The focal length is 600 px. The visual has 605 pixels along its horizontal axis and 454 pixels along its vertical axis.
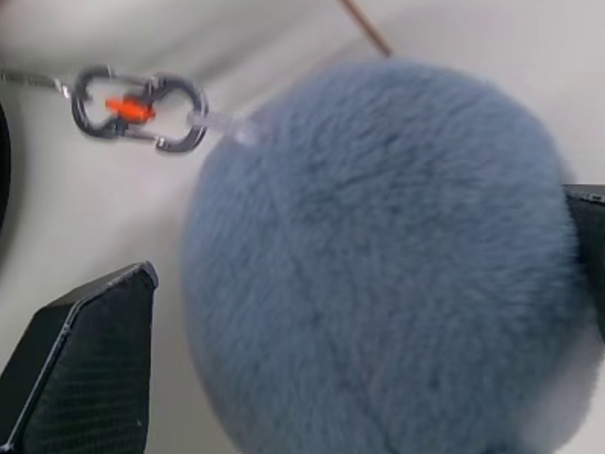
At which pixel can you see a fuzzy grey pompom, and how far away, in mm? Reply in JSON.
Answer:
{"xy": [390, 281], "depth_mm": 85}

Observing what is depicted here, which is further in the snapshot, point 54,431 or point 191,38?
point 191,38

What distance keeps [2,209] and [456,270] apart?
0.095 meters

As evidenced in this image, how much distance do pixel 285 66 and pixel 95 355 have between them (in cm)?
10.2

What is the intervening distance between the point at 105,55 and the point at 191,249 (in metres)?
0.069

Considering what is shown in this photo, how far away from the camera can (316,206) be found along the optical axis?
0.089 m

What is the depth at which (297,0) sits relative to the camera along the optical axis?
164 millimetres

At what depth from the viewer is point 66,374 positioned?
70mm

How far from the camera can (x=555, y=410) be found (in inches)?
3.36

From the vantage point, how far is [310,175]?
9.0cm

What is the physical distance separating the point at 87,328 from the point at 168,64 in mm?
86

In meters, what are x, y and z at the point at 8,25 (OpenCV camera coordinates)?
(-0.068, -0.047, 0.136)

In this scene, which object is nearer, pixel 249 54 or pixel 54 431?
pixel 54 431

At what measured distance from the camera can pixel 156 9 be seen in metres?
0.148

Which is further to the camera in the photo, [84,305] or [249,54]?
[249,54]

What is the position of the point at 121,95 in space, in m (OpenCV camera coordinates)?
(-0.042, -0.031, 0.138)

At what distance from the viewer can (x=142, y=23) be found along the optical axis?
5.74 inches

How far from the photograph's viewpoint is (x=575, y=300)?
3.40 inches
